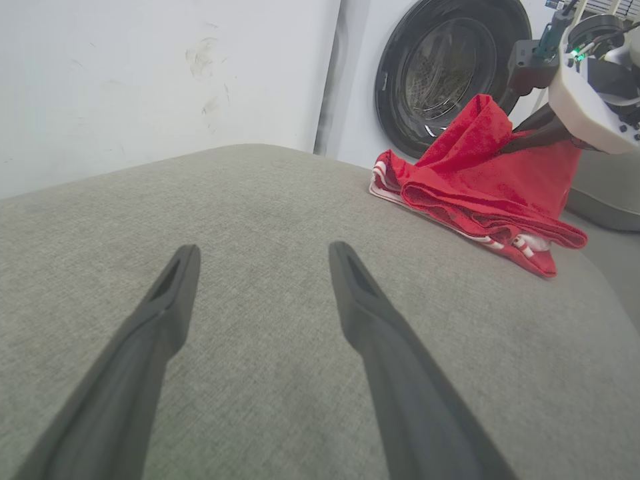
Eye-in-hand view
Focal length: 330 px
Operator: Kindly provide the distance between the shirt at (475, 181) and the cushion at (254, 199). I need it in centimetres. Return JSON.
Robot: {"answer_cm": 21.1}
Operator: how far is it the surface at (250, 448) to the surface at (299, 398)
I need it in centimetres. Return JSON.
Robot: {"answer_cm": 2.9}
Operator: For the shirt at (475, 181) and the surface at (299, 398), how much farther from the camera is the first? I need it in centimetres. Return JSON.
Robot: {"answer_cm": 18.9}
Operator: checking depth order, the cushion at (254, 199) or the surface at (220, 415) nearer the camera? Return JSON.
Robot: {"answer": "surface at (220, 415)"}
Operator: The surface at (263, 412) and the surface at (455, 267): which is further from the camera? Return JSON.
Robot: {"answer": "surface at (455, 267)"}
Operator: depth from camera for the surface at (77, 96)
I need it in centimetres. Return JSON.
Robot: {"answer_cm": 42.6}
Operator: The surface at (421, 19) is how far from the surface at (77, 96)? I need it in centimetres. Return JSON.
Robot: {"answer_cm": 94.7}
